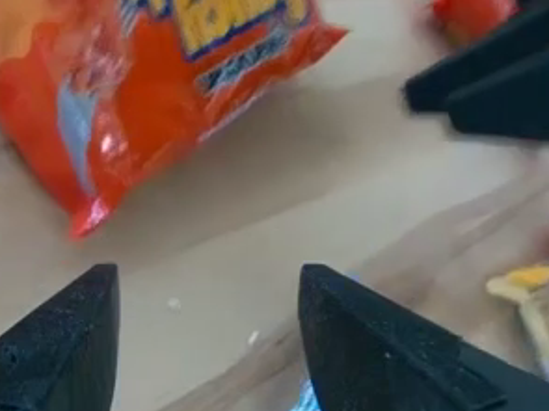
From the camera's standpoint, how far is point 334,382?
9.3 centimetres

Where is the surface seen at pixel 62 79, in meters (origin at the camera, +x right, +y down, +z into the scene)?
(-0.060, -0.036, 0.164)

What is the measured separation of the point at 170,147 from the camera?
0.614 ft

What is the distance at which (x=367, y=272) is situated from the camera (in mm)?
272

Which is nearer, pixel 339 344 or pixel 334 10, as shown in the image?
pixel 339 344

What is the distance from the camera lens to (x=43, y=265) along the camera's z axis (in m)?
0.178

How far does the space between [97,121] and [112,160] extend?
0.012 m

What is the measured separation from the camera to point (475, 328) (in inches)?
12.24

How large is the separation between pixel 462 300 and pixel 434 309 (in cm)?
2.2

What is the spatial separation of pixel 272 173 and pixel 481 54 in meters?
0.086

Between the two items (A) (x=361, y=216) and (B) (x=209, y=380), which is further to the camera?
(A) (x=361, y=216)

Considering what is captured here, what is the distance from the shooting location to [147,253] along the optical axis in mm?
203

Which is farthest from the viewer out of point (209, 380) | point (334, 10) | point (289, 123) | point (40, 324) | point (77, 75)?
point (334, 10)

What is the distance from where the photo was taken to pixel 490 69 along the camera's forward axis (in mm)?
209

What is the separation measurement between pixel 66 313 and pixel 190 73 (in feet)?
0.424

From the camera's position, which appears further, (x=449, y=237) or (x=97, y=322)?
(x=449, y=237)

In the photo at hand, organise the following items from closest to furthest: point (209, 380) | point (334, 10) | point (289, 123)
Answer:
1. point (209, 380)
2. point (289, 123)
3. point (334, 10)

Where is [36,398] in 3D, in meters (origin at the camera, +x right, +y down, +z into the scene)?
(-0.024, 0.020, 0.058)

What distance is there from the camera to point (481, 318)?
0.316m

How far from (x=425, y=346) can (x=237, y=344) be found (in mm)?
148

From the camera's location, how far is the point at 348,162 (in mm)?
282

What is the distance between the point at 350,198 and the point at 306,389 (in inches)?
3.42

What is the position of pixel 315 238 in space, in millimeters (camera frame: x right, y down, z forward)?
(16, 14, 257)
